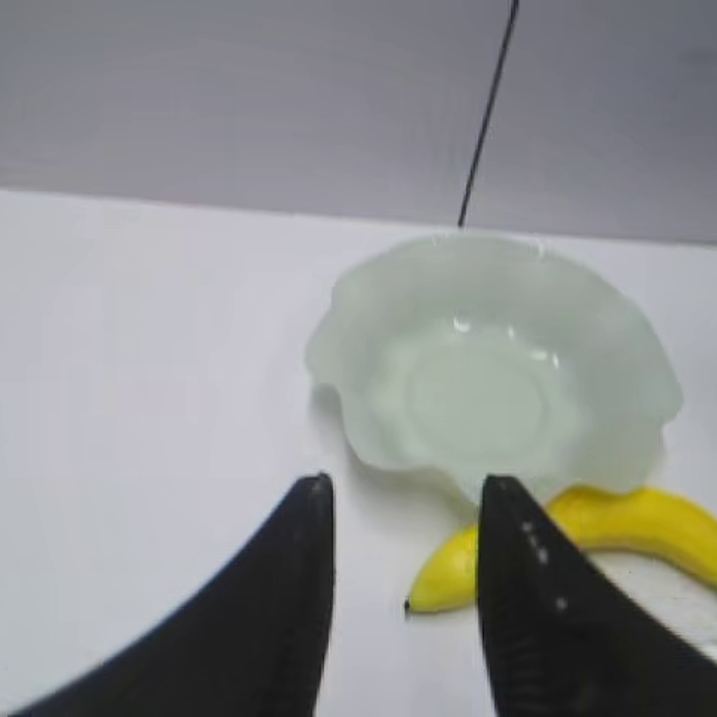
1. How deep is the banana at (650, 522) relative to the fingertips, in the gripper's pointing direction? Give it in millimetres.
About 217 millimetres
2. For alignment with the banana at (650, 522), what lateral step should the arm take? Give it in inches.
Right by 5.1 inches
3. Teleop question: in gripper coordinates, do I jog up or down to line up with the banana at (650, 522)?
Down
